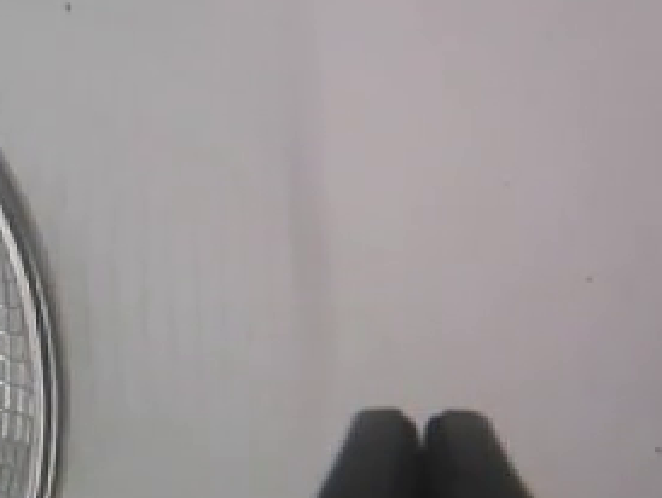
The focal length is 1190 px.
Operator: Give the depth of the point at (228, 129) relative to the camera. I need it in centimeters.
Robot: 28.9 cm.
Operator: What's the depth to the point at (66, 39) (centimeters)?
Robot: About 29.4 cm.
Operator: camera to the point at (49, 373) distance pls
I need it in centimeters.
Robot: Roughly 24.0 cm.
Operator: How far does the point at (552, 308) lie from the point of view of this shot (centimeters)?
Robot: 27.9 cm, roughly.
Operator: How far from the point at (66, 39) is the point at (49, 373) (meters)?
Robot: ~0.093 m
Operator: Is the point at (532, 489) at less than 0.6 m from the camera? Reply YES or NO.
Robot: YES
